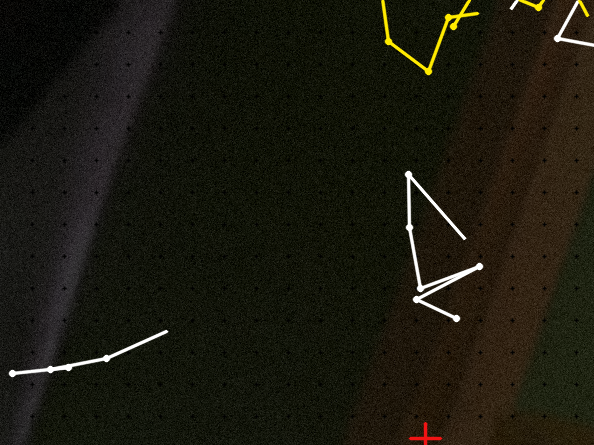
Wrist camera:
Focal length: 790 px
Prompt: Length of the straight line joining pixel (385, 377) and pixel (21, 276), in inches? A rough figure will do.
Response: 6 inches

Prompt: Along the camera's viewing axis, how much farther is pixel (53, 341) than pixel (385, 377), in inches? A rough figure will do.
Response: 5 inches

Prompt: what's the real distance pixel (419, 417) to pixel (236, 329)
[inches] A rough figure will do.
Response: 2 inches

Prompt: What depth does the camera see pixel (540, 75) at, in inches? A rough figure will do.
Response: 4 inches

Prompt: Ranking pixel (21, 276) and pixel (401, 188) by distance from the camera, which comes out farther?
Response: pixel (21, 276)

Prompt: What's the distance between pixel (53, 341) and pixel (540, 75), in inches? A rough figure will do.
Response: 7 inches

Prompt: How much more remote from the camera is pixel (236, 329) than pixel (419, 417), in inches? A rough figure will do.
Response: 2 inches

